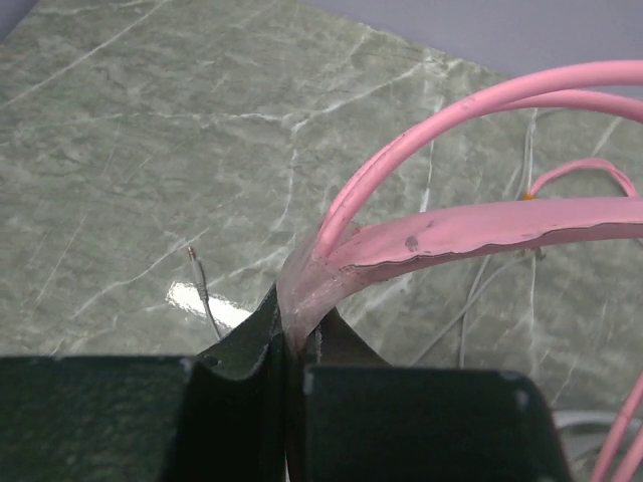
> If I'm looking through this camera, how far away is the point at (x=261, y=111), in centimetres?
It's about 39.3 cm away.
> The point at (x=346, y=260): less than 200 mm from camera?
Yes
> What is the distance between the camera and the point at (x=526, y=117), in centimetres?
40.4 cm or so.
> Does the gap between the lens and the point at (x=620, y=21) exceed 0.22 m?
Yes
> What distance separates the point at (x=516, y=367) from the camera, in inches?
I'd estimate 12.8 in.
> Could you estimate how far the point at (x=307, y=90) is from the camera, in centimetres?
That's 40.4 cm.
